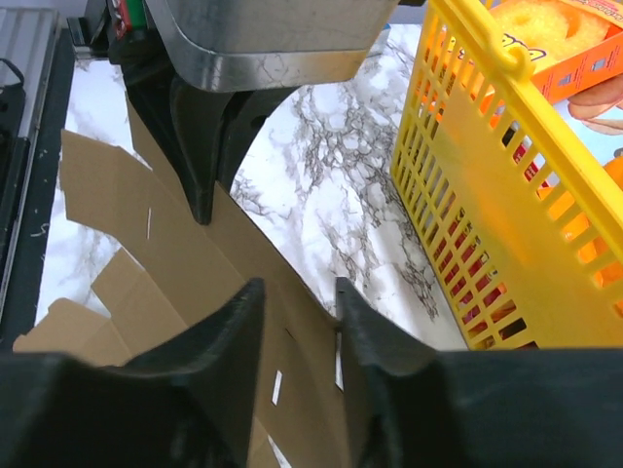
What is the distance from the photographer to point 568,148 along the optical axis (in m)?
0.204

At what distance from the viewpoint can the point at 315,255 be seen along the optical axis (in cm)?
41.9

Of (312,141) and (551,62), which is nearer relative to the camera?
(551,62)

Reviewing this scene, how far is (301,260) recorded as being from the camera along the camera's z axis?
41.3 centimetres

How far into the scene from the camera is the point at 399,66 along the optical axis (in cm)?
63.1

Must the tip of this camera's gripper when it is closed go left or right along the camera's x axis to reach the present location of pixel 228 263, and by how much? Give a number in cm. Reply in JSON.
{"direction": "left", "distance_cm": 4.2}

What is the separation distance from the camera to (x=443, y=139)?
0.342 meters

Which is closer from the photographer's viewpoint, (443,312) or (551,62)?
(551,62)

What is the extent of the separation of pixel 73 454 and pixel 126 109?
21.54 inches

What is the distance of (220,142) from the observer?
6.63 inches

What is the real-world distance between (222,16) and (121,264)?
314mm

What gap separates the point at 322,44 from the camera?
0.078 m

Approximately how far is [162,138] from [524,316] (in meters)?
0.272

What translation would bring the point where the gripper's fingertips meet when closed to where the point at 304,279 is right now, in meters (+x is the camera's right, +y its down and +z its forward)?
(-0.004, 0.026, 0.253)

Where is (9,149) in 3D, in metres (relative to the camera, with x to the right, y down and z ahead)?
(-0.353, -0.100, 0.437)

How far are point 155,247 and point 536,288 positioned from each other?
281mm

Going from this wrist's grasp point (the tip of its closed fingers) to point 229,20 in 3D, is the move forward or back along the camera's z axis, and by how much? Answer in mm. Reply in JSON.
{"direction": "back", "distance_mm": 78}

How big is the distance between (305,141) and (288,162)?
44 millimetres

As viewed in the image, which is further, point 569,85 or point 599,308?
point 569,85

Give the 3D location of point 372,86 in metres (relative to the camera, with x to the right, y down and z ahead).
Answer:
(0.091, -0.233, 0.594)

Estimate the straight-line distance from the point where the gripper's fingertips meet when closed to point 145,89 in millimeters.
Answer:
114

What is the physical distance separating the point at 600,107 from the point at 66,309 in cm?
47.9

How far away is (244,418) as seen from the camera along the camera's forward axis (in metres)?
0.110

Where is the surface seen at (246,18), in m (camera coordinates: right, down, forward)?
(-0.012, -0.040, 0.069)

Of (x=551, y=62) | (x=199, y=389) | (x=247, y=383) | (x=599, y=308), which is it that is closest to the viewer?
(x=199, y=389)

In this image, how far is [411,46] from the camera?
670mm

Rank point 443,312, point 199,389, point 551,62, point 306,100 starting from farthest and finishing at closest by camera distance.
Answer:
point 306,100 > point 443,312 > point 551,62 > point 199,389
